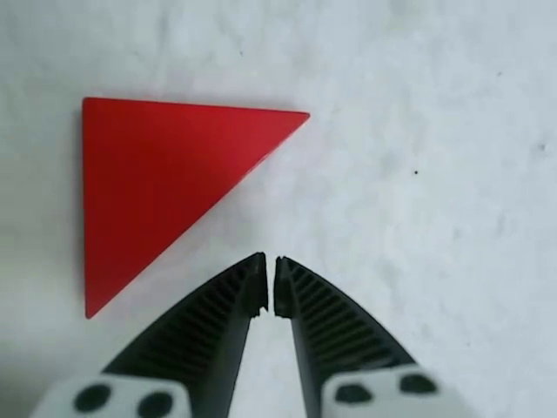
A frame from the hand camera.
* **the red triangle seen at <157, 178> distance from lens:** 12.4cm
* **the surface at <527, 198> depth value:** 15.3cm
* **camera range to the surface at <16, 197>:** 12.4cm
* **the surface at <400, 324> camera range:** 15.2cm
